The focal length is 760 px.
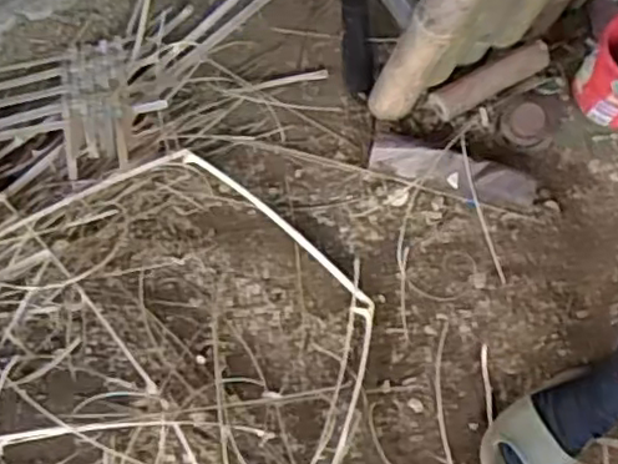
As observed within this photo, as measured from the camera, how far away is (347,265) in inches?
49.00

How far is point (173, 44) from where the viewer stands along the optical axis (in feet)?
4.369

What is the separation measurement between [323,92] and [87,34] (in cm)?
44.3

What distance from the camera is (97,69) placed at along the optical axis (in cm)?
132.0

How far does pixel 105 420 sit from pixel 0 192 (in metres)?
0.397

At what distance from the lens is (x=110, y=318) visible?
1220 millimetres

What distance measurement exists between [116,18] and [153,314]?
21.75 inches

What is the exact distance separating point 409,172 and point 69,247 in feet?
1.852

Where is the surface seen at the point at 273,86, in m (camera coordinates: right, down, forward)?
(-0.063, -0.257, 1.331)

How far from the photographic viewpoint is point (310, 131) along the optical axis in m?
1.309

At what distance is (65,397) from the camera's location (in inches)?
46.85

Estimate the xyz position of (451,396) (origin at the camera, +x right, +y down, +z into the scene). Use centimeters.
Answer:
(21.6, 24.7, 118.1)

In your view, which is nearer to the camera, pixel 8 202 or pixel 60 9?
pixel 8 202

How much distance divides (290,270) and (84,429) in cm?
39.2

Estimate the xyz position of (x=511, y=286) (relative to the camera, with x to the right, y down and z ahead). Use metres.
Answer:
(0.323, 0.085, 1.231)

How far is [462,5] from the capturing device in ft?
3.405

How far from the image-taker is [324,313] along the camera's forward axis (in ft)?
3.998

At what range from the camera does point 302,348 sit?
3.958 feet

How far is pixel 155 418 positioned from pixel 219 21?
70.1 cm

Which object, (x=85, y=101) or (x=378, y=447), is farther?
(x=85, y=101)
